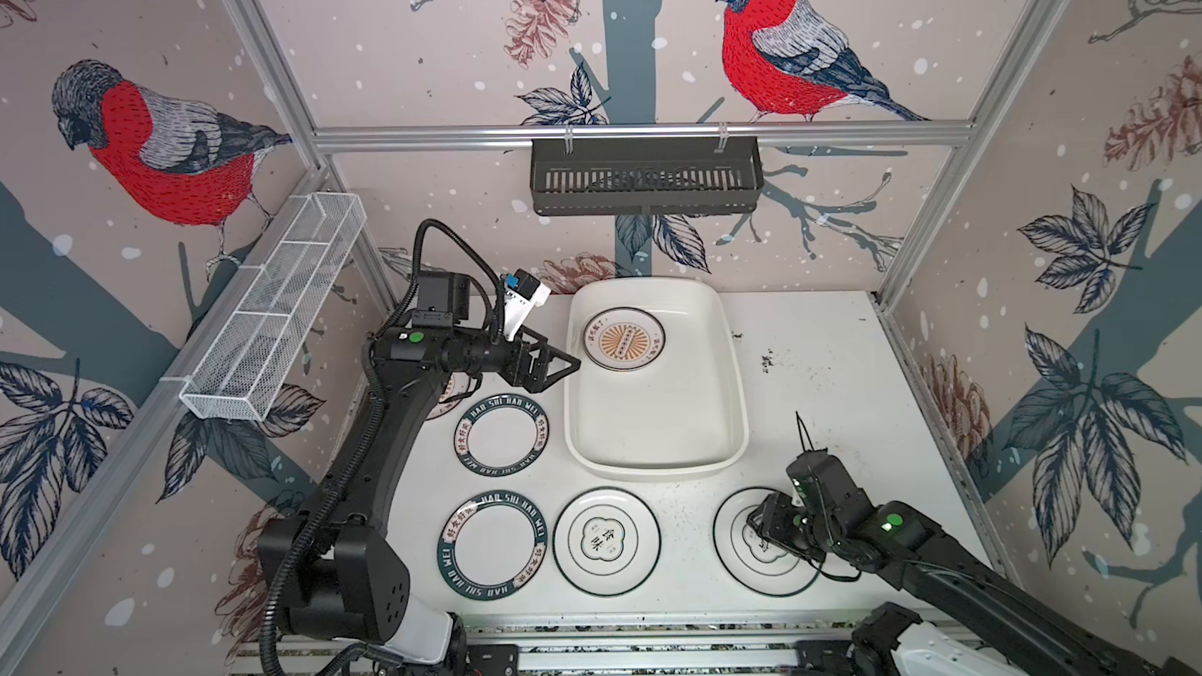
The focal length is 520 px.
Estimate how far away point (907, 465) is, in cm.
96.0
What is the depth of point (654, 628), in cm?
81.3
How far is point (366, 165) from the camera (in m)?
1.015
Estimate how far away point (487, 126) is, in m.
0.964
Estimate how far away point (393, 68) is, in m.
0.895
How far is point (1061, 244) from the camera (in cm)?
75.8
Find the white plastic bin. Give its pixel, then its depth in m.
(653, 374), 1.087 m
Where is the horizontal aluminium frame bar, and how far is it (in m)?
(331, 138), 0.935 m
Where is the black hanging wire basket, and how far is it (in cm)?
(571, 177), 95.6 cm
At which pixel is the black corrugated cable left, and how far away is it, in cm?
(355, 447), 47.6 cm
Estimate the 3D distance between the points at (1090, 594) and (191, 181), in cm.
138.2
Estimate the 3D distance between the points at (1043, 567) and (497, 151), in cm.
117.0
